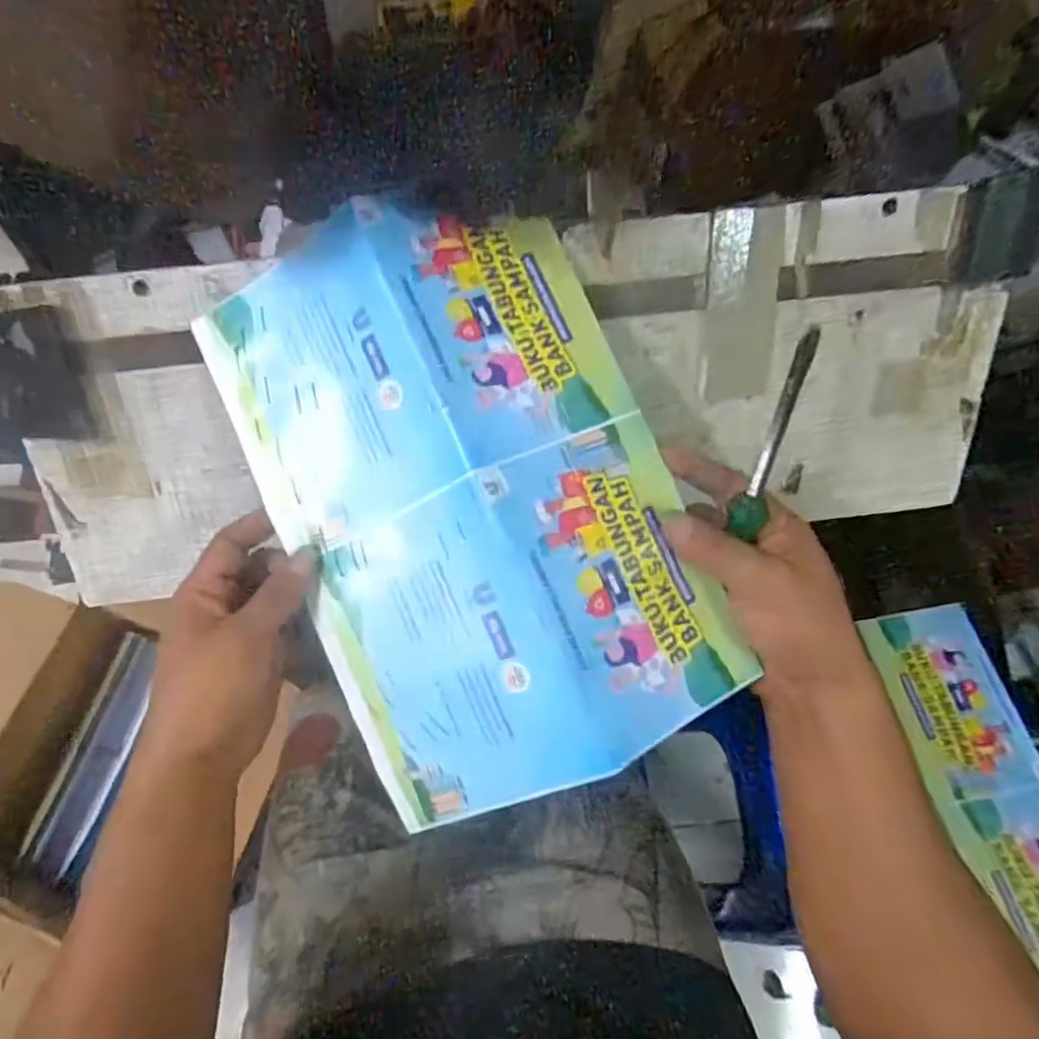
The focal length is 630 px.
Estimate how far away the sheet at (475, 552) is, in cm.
32.3
